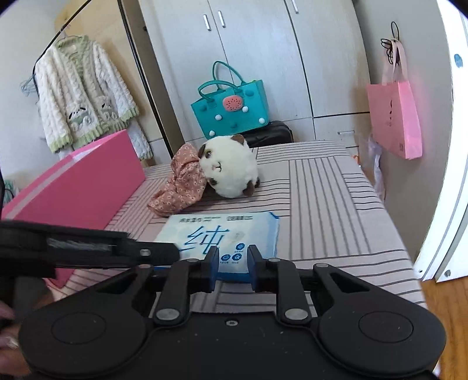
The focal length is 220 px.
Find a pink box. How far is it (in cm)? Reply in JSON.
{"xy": [85, 189], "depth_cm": 26.6}
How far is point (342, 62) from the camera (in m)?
0.790
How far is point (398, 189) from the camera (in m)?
0.760
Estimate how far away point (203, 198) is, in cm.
29.4
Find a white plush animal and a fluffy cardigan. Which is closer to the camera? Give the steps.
White plush animal: at (228, 162), depth ≈ 23.8 cm
Fluffy cardigan: at (87, 102), depth ≈ 85.5 cm
Depths: 23.8 < 85.5
Closer: white plush animal
